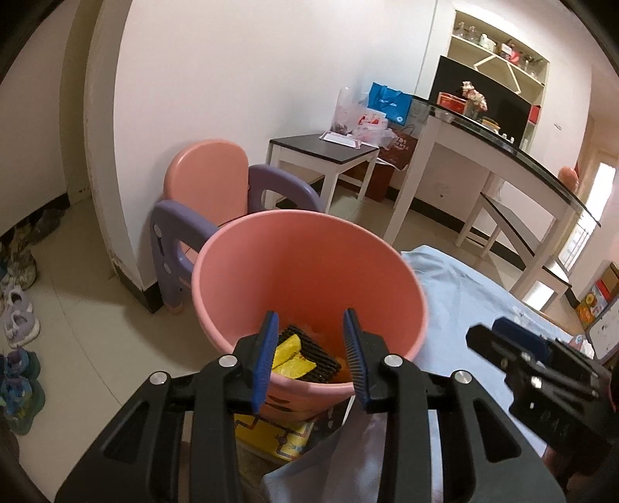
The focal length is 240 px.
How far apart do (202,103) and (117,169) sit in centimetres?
29.0

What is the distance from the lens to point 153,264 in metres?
0.60

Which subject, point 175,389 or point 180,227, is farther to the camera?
point 180,227

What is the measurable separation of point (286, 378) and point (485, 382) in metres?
0.23

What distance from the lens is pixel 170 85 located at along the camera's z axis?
38.1cm

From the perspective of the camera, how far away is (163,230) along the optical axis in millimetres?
449

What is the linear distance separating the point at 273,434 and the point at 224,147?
0.64m

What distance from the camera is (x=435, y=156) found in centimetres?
155.0

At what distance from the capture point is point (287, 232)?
0.986 ft

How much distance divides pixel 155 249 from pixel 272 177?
1.271 ft

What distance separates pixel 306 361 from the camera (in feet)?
0.94

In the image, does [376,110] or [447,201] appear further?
[447,201]

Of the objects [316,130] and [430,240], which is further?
[430,240]

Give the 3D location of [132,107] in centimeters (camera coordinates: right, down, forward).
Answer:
(-38.5, -31.8, 33.0)

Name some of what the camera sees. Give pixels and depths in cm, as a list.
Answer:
- yellow wrapper (287,354): 27.9 cm
- pink bin (310,248): 31.4 cm

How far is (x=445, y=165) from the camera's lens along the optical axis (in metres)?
1.55

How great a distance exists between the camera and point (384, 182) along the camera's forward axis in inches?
66.95

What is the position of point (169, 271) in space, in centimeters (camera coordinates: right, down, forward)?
(-36.2, 4.1, 53.6)
